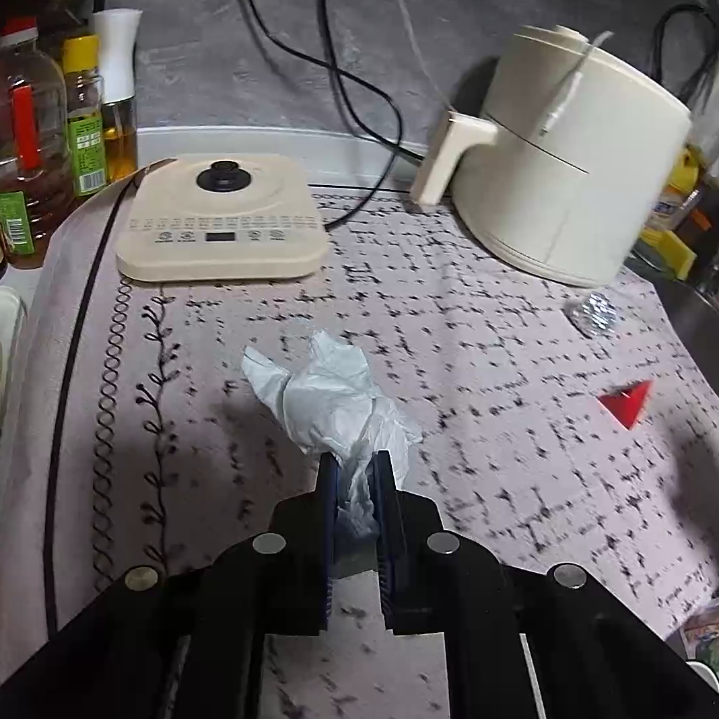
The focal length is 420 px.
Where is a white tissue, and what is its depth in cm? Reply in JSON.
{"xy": [330, 404], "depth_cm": 14.3}
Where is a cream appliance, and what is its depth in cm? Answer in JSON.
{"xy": [573, 146], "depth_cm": 29.6}
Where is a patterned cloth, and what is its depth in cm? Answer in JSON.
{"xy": [177, 465], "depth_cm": 20.1}
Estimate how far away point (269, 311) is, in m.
0.294
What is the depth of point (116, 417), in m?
0.210
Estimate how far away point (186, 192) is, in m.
0.340
